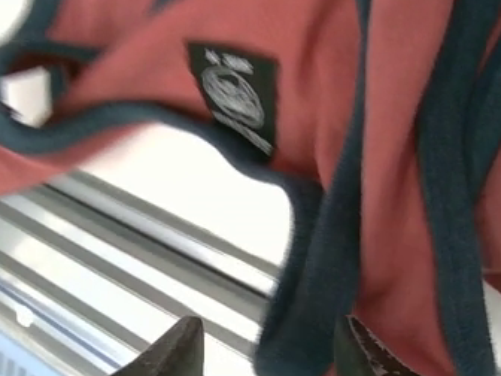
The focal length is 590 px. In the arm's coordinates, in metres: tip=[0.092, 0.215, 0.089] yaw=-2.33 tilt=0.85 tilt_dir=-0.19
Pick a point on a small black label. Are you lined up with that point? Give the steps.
Small black label: at (234, 78)
Going straight down, the gripper lands at: (301, 310)
Gap right in the image ≈ -0.053 m
Gap up in the image ≈ 0.069 m
Image right, in the arm's axes = (cos(yaw), sin(yaw)) = (cos(-2.33), sin(-2.33)) = (-0.688, -0.725)
Image up, in the arm's axes = (-sin(yaw), cos(yaw)) = (0.725, -0.688)
Move = gap right · image right + gap up · image up = -0.053 · (-0.688, -0.725) + 0.069 · (0.725, -0.688) = (0.086, -0.009) m
New position = tip + move = (0.092, 0.215) + (0.086, -0.009) = (0.178, 0.206) m
Length of the move = √(0.086² + (-0.009)²) = 0.086 m
Lined up (within 0.02 m)? 0.086 ≥ 0.02, so no
